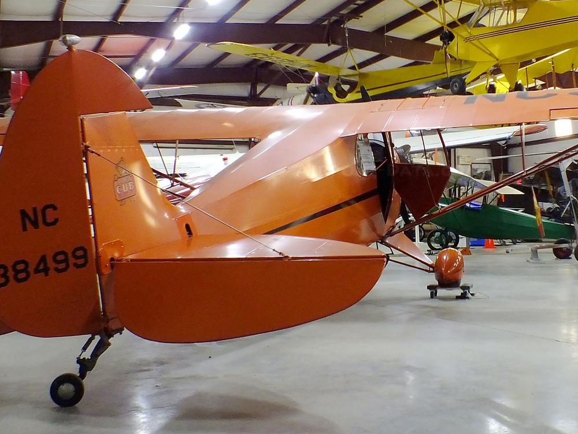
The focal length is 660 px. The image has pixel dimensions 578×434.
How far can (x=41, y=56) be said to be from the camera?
23.0 m

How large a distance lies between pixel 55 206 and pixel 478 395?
2.47 metres

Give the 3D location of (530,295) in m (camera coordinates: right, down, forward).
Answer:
(2.88, 0.94, 7.65)

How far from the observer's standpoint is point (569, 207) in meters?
11.8

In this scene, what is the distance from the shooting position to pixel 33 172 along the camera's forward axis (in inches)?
132

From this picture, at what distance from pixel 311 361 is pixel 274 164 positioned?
1641 mm

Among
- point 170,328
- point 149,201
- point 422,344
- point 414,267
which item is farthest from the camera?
point 414,267

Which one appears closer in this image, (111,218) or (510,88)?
(111,218)

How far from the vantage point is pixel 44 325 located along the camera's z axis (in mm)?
3470

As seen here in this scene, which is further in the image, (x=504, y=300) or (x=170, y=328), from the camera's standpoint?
(x=504, y=300)

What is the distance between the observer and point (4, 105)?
22617 mm

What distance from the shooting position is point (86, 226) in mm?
3354

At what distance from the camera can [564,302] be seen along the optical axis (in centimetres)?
699

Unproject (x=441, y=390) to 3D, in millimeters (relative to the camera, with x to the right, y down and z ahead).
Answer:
(913, 1028, 3922)

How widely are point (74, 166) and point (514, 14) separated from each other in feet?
35.4

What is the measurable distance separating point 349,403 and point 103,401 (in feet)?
4.75

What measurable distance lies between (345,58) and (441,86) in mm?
10261

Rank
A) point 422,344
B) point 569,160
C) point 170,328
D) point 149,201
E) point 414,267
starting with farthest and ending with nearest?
point 569,160, point 414,267, point 422,344, point 149,201, point 170,328

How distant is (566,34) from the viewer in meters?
11.3

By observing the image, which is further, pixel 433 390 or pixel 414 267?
pixel 414 267

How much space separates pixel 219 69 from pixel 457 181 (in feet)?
50.5

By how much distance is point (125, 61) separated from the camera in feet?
79.0

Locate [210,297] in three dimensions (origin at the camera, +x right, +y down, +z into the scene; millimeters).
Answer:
(-337, 352, 3047)
